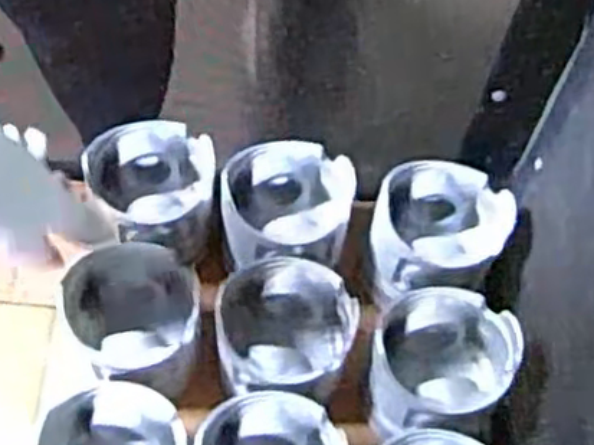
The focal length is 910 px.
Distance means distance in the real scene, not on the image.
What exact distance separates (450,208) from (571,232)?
0.349 ft

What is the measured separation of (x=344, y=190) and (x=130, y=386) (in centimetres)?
20.5

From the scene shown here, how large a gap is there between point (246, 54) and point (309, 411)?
361 mm

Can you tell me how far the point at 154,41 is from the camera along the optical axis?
775mm

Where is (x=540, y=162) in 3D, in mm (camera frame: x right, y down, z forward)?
(166, -40, 645)

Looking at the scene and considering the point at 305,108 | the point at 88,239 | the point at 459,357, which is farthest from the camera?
the point at 305,108

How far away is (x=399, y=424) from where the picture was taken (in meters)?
0.594

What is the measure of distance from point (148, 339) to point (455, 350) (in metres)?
0.210

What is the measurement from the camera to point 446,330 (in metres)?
0.633

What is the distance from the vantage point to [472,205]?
68.0cm

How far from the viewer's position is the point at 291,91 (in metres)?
0.795

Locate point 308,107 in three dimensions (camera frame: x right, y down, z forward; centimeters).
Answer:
(0.9, -9.5, 78.6)

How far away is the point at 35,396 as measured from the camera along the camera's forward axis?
0.641m

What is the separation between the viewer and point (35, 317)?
66.7 cm

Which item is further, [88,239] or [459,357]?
[459,357]

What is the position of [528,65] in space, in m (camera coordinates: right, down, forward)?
(0.150, -0.100, 0.623)

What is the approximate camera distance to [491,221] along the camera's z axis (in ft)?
2.252

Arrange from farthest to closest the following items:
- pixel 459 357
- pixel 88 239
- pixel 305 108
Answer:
pixel 305 108 → pixel 459 357 → pixel 88 239

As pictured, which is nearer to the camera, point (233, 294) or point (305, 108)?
point (233, 294)

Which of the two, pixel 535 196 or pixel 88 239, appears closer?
pixel 88 239

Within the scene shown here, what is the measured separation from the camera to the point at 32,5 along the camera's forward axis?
28.33 inches

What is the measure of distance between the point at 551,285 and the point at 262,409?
214 millimetres

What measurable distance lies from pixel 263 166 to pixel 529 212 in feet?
0.624
